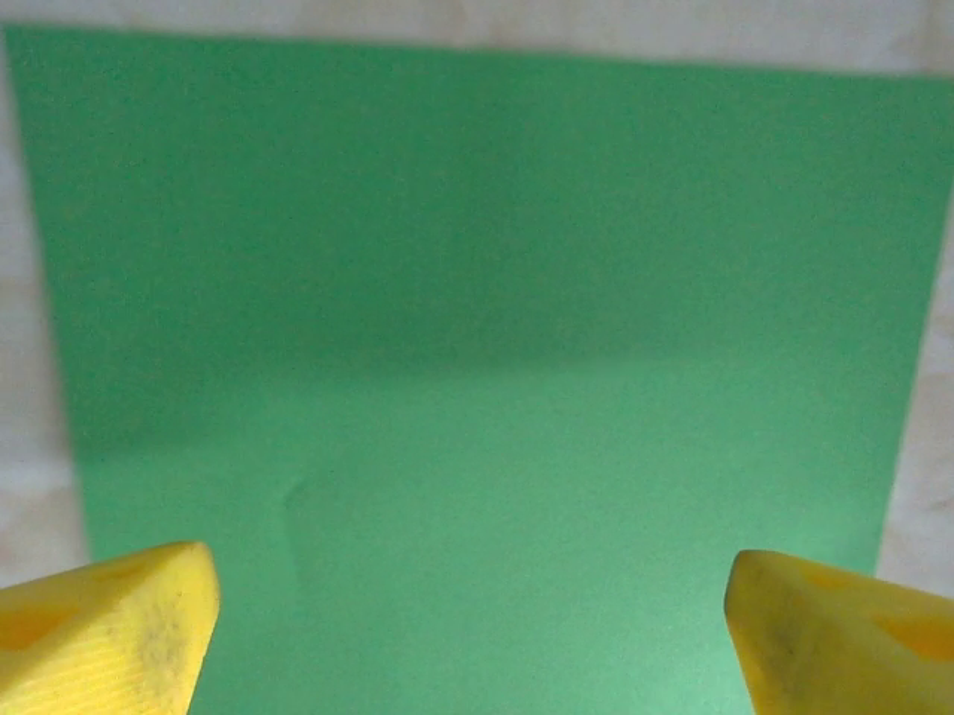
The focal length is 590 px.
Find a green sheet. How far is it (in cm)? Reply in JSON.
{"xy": [485, 341], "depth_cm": 12.5}
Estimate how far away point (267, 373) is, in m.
0.118
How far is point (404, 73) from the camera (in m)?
0.108
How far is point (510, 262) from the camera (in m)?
0.121
